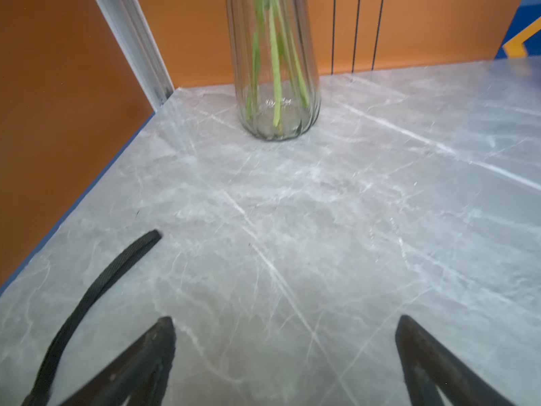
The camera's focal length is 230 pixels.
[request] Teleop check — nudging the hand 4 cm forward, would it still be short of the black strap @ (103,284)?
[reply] yes
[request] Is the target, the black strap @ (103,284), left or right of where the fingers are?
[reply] The black strap @ (103,284) lies to the gripper's left.
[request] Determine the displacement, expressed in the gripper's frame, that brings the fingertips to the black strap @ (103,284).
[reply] In gripper coordinates, the offset from the fingertips to the black strap @ (103,284) is 13.4 cm left, 4.2 cm down and 6.5 cm forward.
